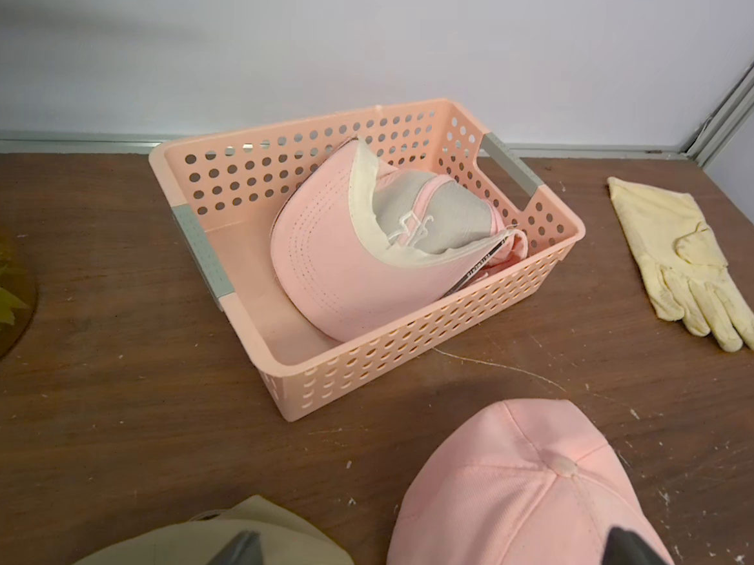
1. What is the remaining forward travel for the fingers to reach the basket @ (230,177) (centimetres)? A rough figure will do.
31
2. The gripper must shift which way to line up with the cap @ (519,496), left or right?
right
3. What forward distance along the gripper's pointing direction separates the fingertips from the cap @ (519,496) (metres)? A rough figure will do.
0.08
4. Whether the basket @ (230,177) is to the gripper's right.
No
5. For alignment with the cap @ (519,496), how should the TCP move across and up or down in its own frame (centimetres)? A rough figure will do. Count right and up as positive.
[4, -8]
